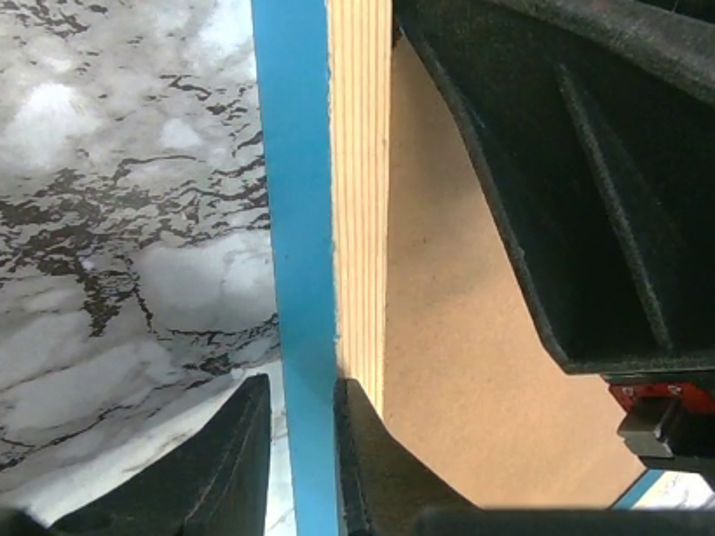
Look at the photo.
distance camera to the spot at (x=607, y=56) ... 101 mm
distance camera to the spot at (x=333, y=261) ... 132 mm
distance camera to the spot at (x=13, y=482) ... 123 mm
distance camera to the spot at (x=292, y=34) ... 117 mm
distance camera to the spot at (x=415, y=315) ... 176 mm
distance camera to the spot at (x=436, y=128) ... 153 mm
